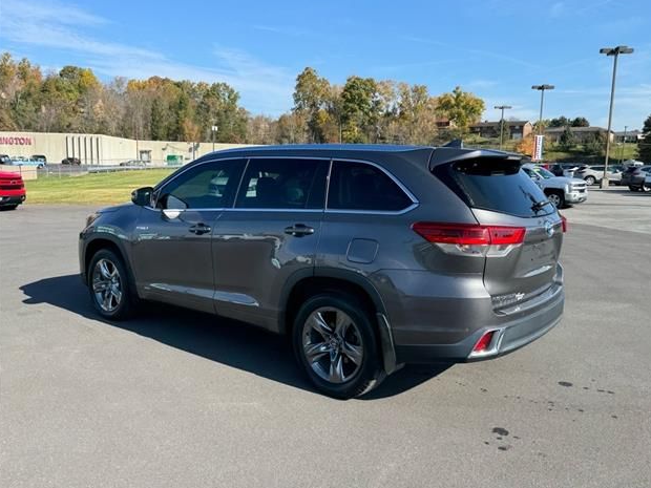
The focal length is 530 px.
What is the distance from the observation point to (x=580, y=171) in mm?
42895

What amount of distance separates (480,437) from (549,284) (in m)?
1.39

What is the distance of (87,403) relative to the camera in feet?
12.7

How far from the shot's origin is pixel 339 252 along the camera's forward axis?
12.3ft

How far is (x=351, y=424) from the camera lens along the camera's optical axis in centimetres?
356

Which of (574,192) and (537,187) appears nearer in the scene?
(537,187)

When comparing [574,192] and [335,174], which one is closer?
[335,174]

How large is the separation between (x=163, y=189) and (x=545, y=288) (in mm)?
3651

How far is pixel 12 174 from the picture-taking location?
1866 cm

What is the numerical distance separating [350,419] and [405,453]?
1.79ft

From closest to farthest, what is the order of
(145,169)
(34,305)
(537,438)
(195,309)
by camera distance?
(537,438)
(195,309)
(34,305)
(145,169)

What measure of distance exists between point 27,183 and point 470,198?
4086 cm

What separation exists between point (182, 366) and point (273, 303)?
1.07 m

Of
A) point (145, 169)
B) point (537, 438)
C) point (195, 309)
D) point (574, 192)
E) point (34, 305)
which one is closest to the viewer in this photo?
point (537, 438)

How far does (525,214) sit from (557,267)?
0.88m

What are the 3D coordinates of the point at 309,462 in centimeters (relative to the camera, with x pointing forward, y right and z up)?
(311, -9, -127)

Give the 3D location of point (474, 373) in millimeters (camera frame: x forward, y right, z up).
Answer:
(4445, 1241, -1079)

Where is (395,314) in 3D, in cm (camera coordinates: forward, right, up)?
(355, 47, -47)

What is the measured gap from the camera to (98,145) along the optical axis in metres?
79.8

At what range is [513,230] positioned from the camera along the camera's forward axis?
3.51m

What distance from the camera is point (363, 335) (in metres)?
3.71

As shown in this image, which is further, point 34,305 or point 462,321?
point 34,305

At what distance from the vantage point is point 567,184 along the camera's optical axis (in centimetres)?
2039
